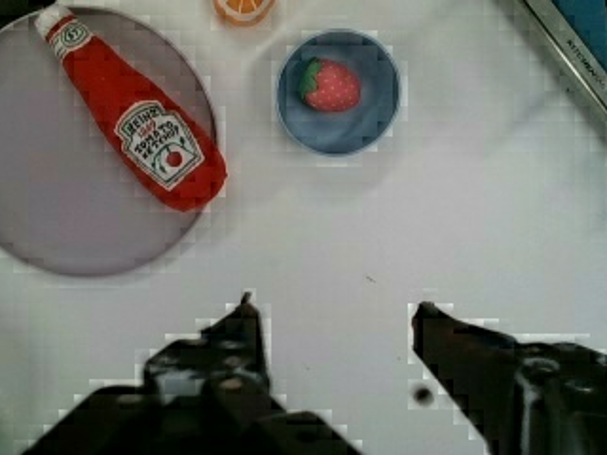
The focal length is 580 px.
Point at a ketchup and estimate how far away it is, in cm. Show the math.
Pixel: (139, 122)
Edge pixels: (102, 130), (151, 80)
Apparent size = sqrt((151 - 102)**2 + (130 - 80)**2) = 70 px
Real size ~ 6.0 cm
Distance from the camera = focal length * real size / apparent size = 580 * 6.0 / 70 = 49.7 cm
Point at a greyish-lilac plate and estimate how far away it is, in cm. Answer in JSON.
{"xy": [35, 179], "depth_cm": 53.9}
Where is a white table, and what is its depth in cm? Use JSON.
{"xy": [386, 228], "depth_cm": 56.1}
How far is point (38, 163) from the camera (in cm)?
53.7
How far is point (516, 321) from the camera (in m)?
0.554
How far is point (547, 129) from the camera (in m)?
0.558
